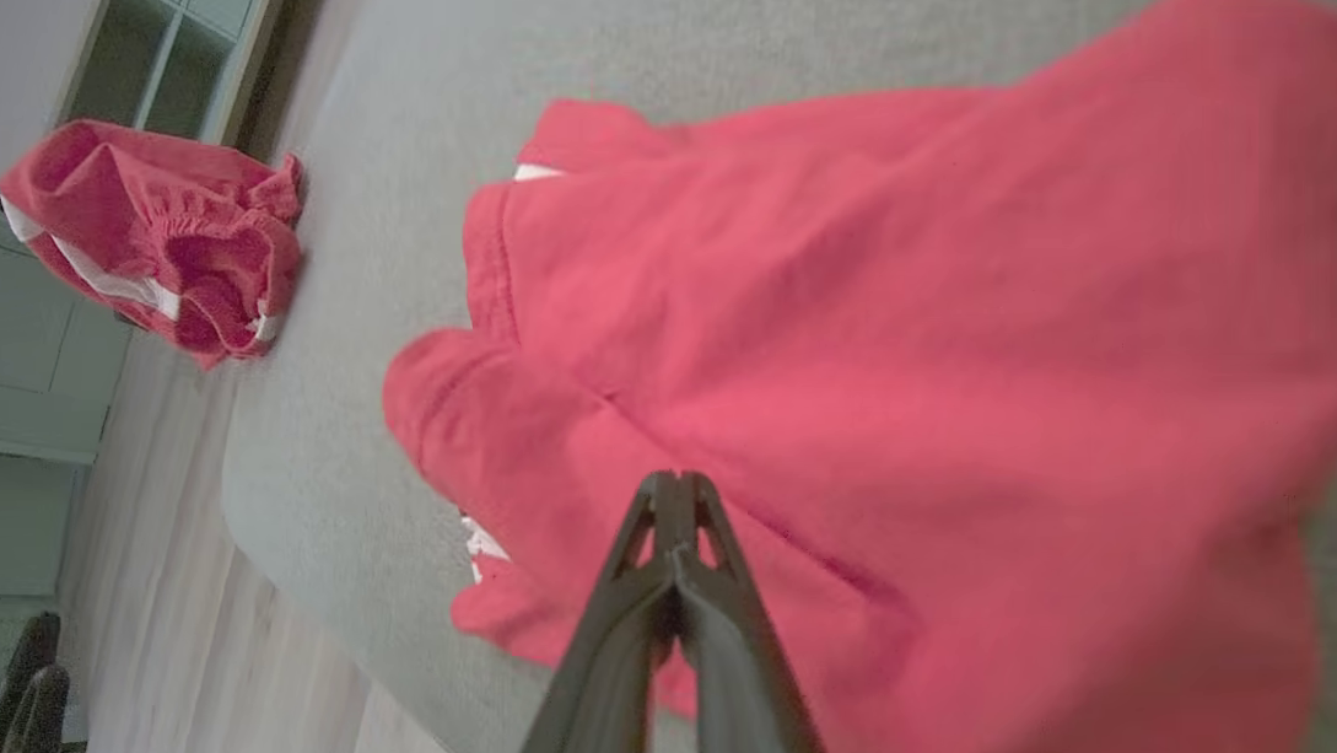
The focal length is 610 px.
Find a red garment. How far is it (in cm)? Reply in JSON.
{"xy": [154, 216], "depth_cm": 39.0}
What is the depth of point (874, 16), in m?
0.147
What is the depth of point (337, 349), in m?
0.354
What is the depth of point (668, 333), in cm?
16.2
